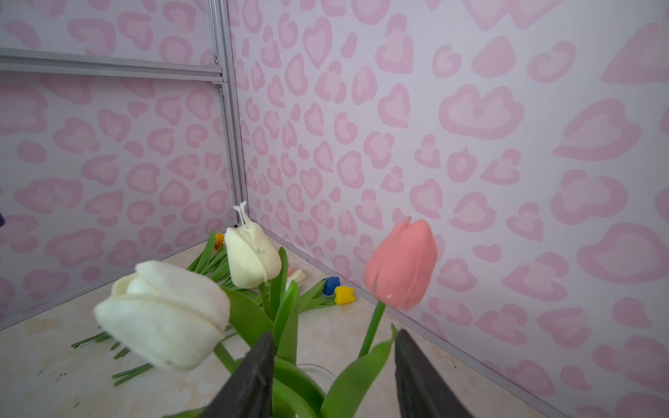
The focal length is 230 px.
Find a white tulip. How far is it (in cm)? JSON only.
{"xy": [163, 312], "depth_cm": 8.5}
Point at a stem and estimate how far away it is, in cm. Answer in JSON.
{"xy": [221, 353], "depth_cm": 12.2}
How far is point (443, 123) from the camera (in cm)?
35.5
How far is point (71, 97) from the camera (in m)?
0.439
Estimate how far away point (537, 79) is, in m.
0.280
